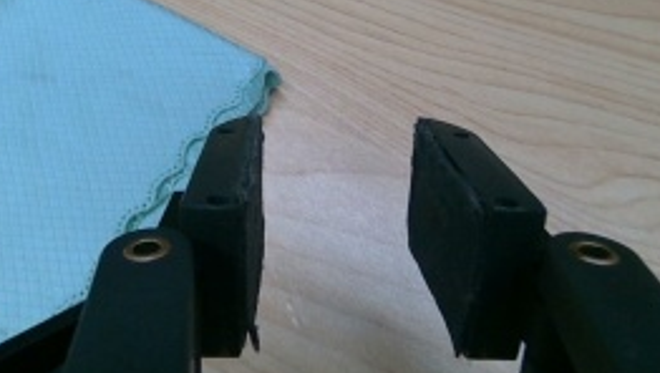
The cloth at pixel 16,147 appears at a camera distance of 17cm.
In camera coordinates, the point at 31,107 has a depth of 18cm.
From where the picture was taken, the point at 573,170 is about 16cm away.
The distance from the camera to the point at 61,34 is 19cm.
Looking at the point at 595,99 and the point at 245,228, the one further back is the point at 595,99.
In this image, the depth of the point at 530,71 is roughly 17cm.
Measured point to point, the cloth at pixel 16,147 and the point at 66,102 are 2cm apart.
